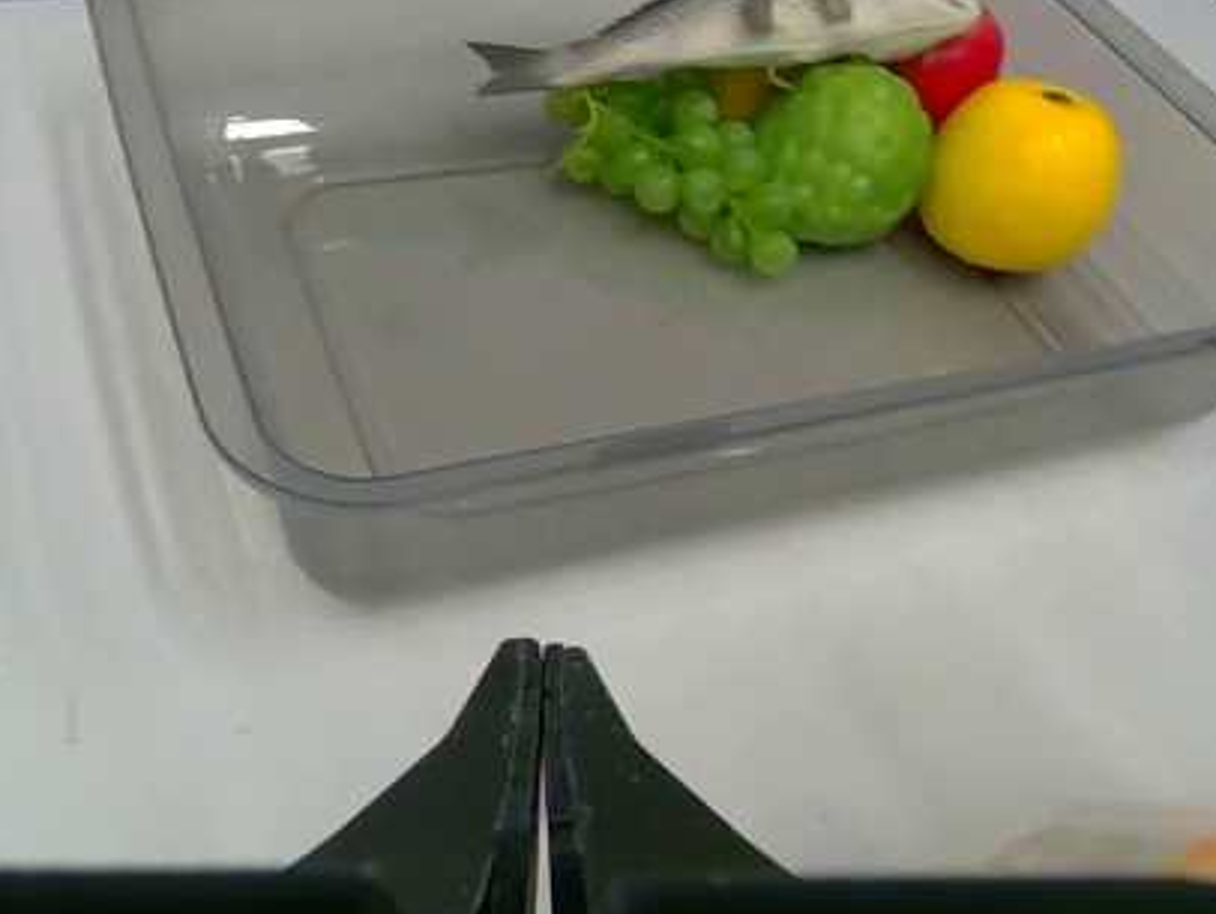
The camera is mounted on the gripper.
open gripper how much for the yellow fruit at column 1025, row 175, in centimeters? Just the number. 7.4
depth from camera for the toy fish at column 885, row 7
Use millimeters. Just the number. 470
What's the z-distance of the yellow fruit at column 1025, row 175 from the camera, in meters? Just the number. 0.469
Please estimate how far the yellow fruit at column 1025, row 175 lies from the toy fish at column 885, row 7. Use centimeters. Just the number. 8.9
